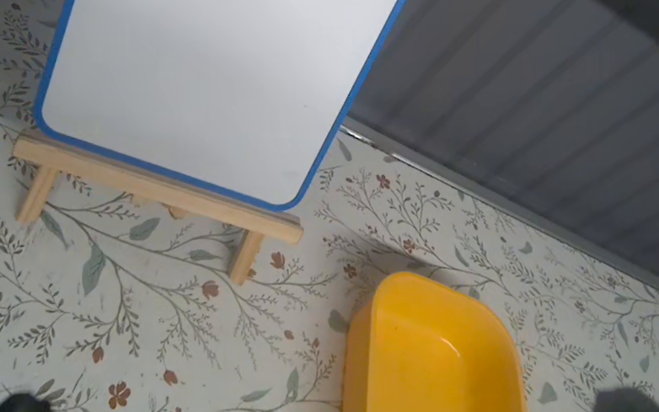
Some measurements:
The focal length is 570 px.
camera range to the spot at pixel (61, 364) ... 16.8 in
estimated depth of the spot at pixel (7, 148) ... 18.4 in
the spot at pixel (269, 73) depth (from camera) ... 15.8 in
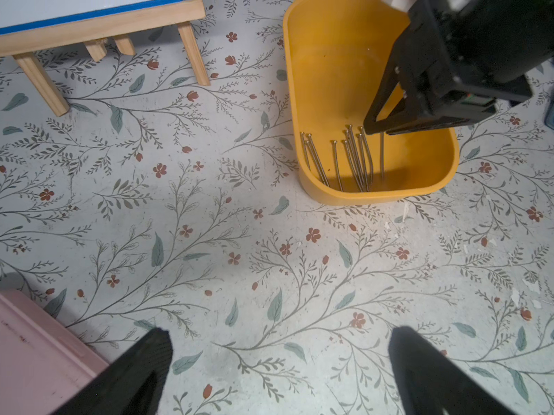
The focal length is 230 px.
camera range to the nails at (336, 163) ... 11.4 in
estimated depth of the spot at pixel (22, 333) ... 8.1 in
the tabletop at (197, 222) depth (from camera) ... 10.5 in
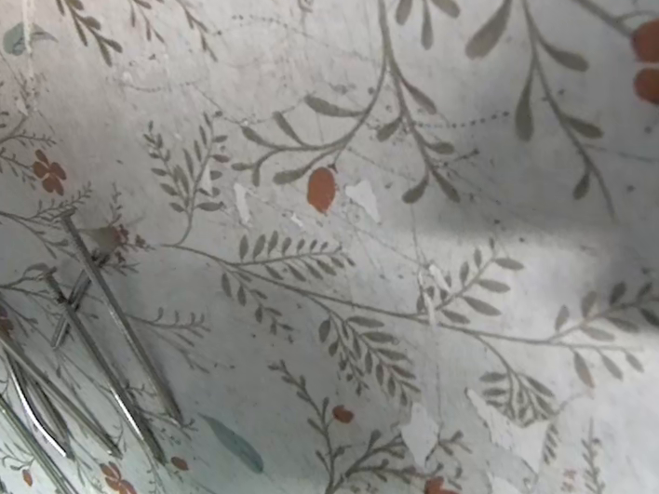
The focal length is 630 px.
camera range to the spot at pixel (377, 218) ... 5.3 in
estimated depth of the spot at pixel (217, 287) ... 7.0 in
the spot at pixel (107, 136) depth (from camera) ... 7.0 in
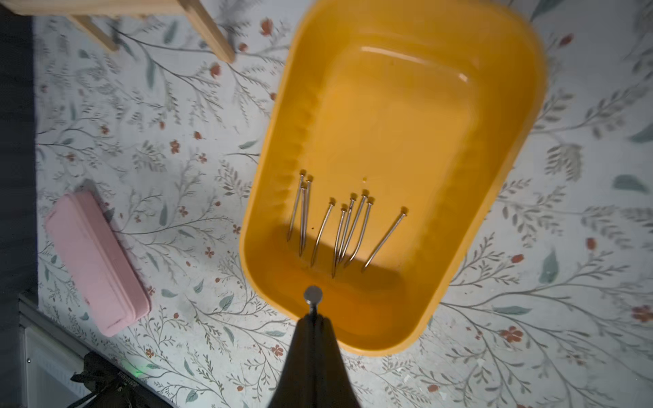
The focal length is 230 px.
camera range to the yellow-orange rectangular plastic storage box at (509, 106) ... 6.1 in
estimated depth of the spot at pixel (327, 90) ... 8.7 in
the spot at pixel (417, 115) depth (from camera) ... 8.0 in
